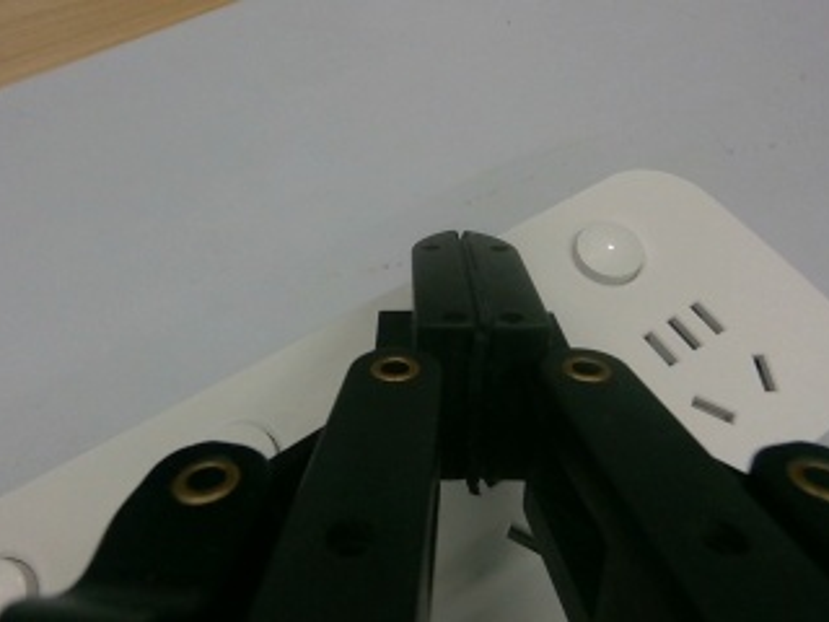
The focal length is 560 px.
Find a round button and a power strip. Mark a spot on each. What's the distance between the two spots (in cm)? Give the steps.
Round button: at (610, 250), depth ≈ 12.1 cm
Power strip: at (700, 338), depth ≈ 11.2 cm
Gap across the image ≈ 2.4 cm
Depth gap = 12.1 - 11.2 = 0.9 cm
Straight-line distance = √(gap across the image² + depth gap²) = √(2.4² + 0.9²) = 2.6 cm
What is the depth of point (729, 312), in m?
0.11
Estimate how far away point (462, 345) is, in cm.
7.8
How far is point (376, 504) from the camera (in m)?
0.05
